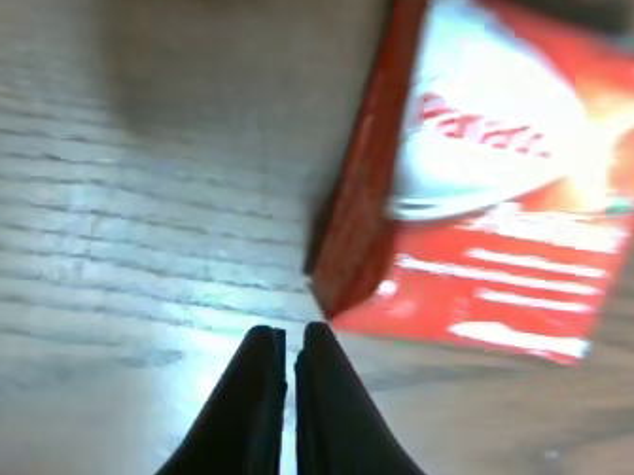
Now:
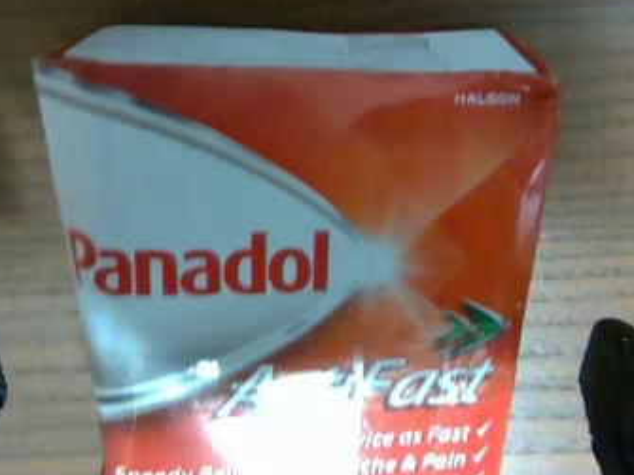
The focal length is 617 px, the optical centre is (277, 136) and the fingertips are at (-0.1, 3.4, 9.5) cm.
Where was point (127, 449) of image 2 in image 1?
[411, 242]
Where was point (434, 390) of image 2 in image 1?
[592, 239]
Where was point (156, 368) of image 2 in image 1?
[447, 189]
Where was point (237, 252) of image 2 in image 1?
[518, 127]
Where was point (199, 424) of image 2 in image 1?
[459, 232]
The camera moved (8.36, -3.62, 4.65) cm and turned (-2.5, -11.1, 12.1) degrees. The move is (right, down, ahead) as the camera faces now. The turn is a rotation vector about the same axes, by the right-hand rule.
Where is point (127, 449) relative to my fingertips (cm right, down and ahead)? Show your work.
In image 1: (411, 242)
Lens distortion: small
Corrected for the turn = (411, 242) rotated by (2.5, 11.1, -12.1) degrees = (560, 175)
Parallax in x = 560 − 127 = 433 px
Pixels from centre = 560 − 277 = 283 px
Depth = (focal length × move right − pixels from centre × move ahead) ÷ parallax = (617 × 8.36 − 283 × 4.65) ÷ 433 = (5158.12 − 1315.95) ÷ 433 = 3842.17 ÷ 433 = 8.9 cm
Right of the camera = (x − centre x) × depth ÷ focal length = (127 − 277) × 8.9 ÷ 617 = -2.2 cm
Down from the camera = (y − centre y) × depth ÷ focal length = (449 − 136) × 8.9 ÷ 617 = 4.5 cm
Offset = (right, down, depth) − fingertips = (-2.2, 4.5, 8.9) − (-0.1, 3.4, 9.5) = (-2.1, 1.1, -0.6) cm
Between the fingers? maybe
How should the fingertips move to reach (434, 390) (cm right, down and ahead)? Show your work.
In image 1: (592, 239)
Lens distortion: small
Corrected for the turn = (592, 239) rotated by (2.5, 11.1, -12.1) degrees = (773, 133)
Parallax in x = 773 − 434 = 339 px
Pixels from centre = 773 − 277 = 496 px
Depth = (focal length × move right − pixels from centre × move ahead) ÷ parallax = (617 × 8.36 − 496 × 4.65) ÷ 339 = (5158.12 − 2306.4) ÷ 339 = 2851.72 ÷ 339 = 8.4 cm
Right of the camera = (x − centre x) × depth ÷ focal length = (434 − 277) × 8.4 ÷ 617 = 2.1 cm
Down from the camera = (y − centre y) × depth ÷ focal length = (390 − 136) × 8.4 ÷ 617 = 3.5 cm
Offset = (right, down, depth) − fingertips = (2.1, 3.5, 8.4) − (-0.1, 3.4, 9.5) = (2.2, 0.1, -1.1) cm
Between the fingers? maybe
